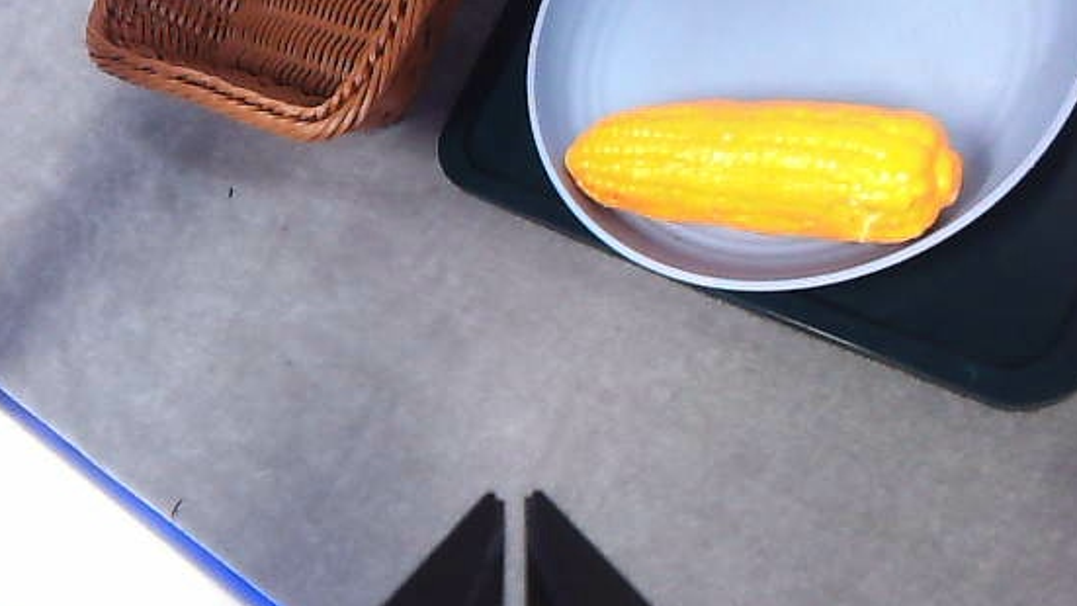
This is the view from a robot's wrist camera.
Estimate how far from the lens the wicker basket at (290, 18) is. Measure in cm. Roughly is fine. 45
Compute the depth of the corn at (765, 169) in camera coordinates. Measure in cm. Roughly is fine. 29
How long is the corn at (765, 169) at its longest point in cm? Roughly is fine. 13
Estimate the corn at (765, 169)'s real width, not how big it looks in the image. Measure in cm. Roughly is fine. 5
